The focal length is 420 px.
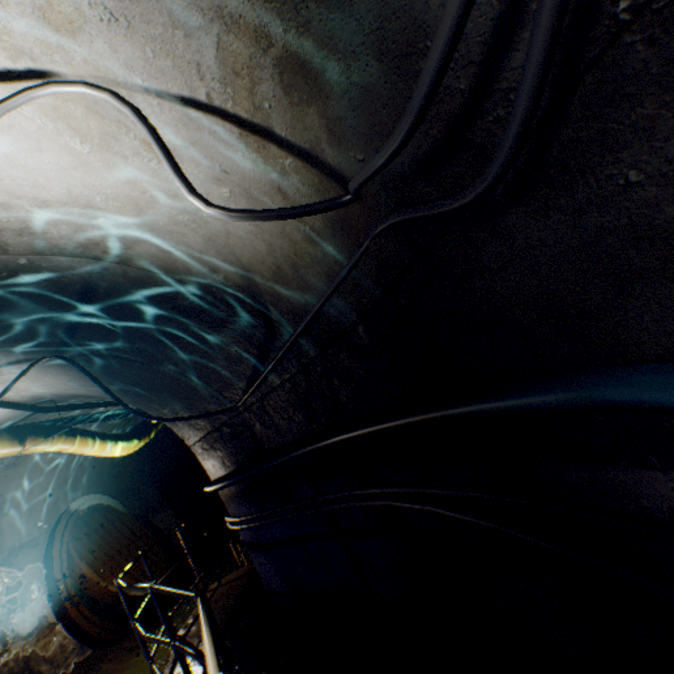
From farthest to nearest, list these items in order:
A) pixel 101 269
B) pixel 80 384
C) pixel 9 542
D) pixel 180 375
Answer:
pixel 9 542
pixel 80 384
pixel 180 375
pixel 101 269

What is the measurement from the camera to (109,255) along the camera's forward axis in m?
3.09

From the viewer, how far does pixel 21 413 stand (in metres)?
6.28

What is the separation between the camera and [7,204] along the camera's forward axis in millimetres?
2486

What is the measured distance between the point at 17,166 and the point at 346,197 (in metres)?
1.80

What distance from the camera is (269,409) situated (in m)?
4.16

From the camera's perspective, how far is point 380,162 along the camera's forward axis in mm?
1097

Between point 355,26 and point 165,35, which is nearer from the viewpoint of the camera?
point 355,26

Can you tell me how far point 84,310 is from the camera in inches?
151

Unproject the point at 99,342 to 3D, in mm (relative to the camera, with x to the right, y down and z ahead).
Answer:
(-2369, 35, 4426)

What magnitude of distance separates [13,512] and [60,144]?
897cm

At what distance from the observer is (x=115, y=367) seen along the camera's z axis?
485 cm

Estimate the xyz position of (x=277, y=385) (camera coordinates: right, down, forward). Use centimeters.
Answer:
(-52, 42, 386)

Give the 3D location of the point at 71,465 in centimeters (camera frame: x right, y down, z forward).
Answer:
(-577, 276, 986)

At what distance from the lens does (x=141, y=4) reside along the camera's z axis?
1.25 m

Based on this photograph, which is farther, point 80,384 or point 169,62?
point 80,384

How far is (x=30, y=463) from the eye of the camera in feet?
28.0

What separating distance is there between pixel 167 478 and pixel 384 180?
14929 mm

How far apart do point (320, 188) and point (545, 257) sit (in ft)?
3.14

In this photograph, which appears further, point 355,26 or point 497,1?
point 355,26

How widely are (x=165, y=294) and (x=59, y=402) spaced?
468cm

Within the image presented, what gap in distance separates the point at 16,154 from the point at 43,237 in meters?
0.85

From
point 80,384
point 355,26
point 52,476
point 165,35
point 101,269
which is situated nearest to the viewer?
point 355,26
